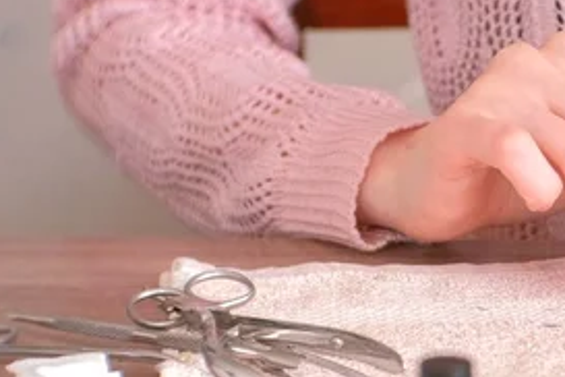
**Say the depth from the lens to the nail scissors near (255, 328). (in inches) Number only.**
34.5

